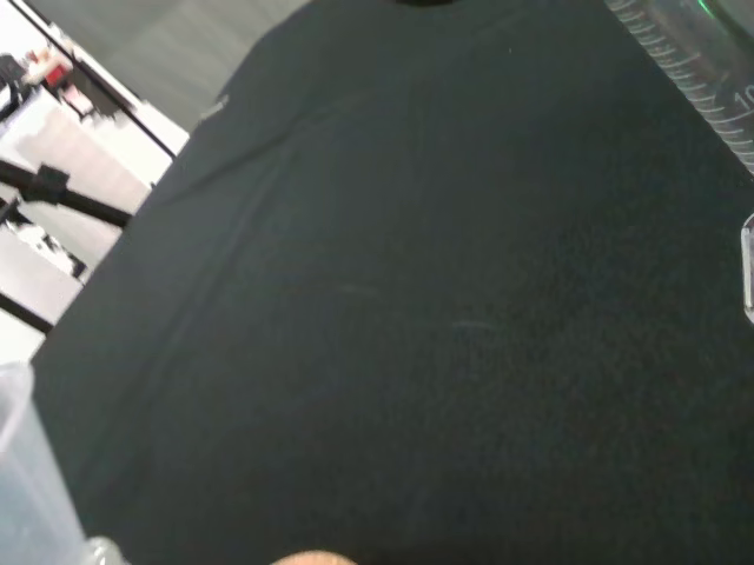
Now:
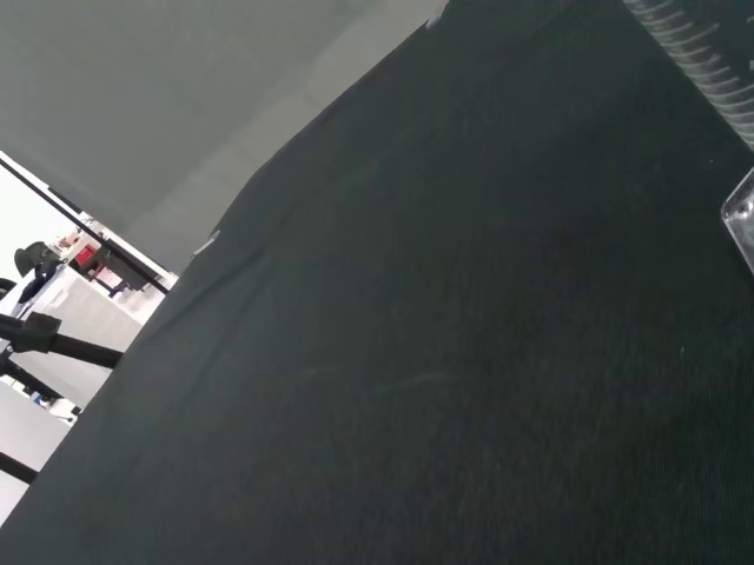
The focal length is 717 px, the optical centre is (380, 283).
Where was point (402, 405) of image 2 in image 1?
[445, 345]
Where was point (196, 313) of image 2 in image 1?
[212, 191]
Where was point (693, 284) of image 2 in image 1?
[723, 296]
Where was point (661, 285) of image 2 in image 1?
[695, 290]
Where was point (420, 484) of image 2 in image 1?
[463, 421]
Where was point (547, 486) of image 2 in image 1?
[580, 448]
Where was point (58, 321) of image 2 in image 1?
[67, 176]
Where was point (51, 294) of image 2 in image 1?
[28, 121]
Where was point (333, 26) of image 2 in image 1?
out of view
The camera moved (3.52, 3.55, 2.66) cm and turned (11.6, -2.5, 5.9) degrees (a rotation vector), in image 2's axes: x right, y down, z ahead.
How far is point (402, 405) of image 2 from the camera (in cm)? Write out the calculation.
Match in image 1: (445, 345)
Lens distortion: small
With the camera's turn undone = (445, 345) rotated by (-11.6, 2.5, -5.9) degrees = (494, 487)
Disparity in x = 494 - 402 = 92 px
Pixels from centre = 494 - 380 = 114 px
Depth = (focal length · move right - pixels from centre · move ahead) / disparity = (717 · 3.52 - 114 · 2.66) / 92 = (2523.84 - 303.24) / 92 = 2220.6 / 92 = 24.1 cm
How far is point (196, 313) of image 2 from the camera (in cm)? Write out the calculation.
Match in image 1: (212, 191)
Lens distortion: small
With the camera's turn undone = (212, 191) rotated by (-11.6, 2.5, -5.9) degrees = (244, 353)
Disparity in x = 244 - 196 = 48 px
Pixels from centre = 244 - 380 = -136 px
Depth = (focal length · move right - pixels from centre · move ahead) / disparity = (717 · 3.52 - (-136) · 2.66) / 48 = (2523.84 - (-361.76)) / 48 = 2885.6 / 48 = 60.1 cm
